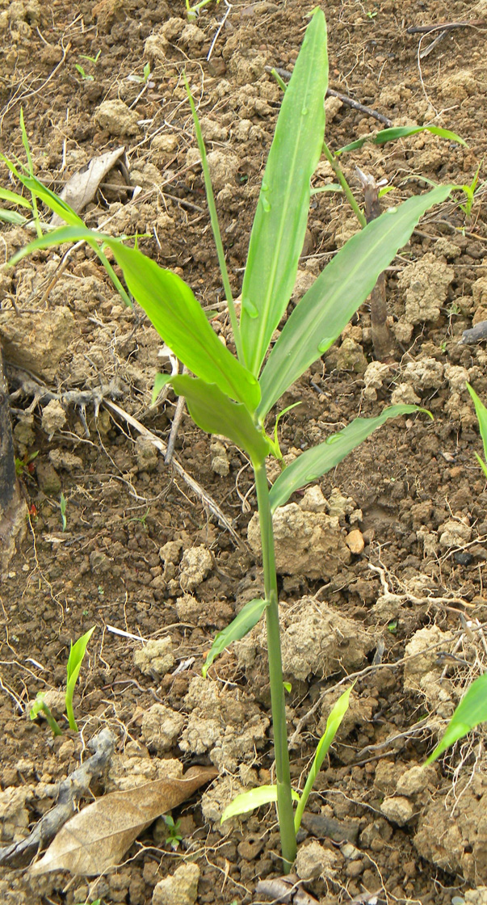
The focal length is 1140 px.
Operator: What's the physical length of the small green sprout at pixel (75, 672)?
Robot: roughly 6.2 centimeters
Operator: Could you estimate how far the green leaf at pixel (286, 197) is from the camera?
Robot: roughly 58.8 centimeters
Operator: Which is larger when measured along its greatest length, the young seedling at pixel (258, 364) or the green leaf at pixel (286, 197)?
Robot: the young seedling
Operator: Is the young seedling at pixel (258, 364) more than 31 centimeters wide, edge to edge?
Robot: nope
